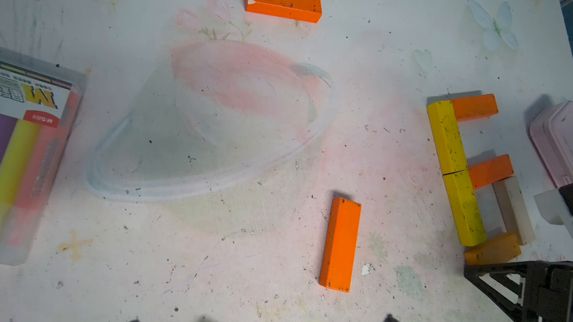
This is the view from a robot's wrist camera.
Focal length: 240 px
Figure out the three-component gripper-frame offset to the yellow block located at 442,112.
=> Right 0.234 meters, up 0.024 meters, forward 0.256 meters.
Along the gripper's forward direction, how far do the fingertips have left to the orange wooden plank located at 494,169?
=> About 0.239 meters.
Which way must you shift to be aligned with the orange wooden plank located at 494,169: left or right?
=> Right.
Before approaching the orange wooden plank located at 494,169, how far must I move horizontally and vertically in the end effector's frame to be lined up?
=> Right 0.317 meters, down 0.043 meters.
